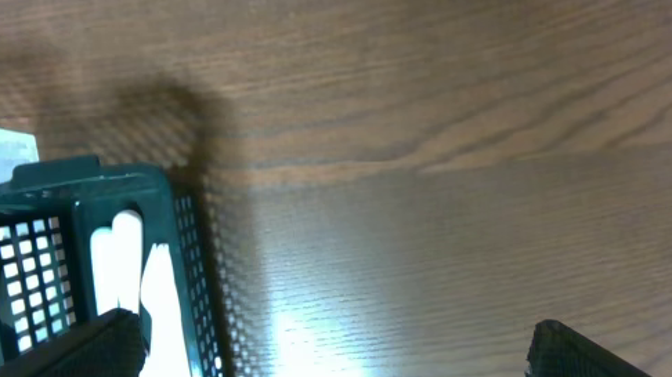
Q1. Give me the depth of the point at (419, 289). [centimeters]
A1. 35 centimeters from the camera.

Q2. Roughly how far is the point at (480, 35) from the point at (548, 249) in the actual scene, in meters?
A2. ~0.17 meters

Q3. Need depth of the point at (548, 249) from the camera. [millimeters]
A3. Approximately 349 millimeters.

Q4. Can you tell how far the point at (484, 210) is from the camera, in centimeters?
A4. The point at (484, 210) sits about 35 centimeters away.

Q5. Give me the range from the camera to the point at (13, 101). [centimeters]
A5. 35 centimeters, roughly.

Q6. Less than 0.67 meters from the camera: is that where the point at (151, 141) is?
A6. Yes

